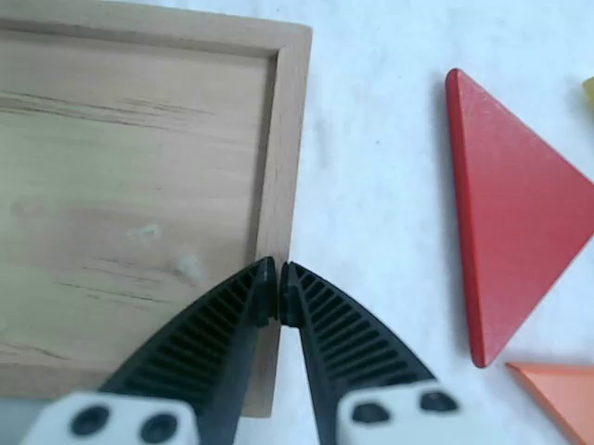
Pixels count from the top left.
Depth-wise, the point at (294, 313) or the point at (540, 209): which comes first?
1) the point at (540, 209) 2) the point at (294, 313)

2) the point at (294, 313)

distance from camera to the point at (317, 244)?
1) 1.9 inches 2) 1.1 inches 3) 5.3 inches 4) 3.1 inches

3) 5.3 inches

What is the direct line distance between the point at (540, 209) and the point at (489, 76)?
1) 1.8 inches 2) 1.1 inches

1) 1.8 inches

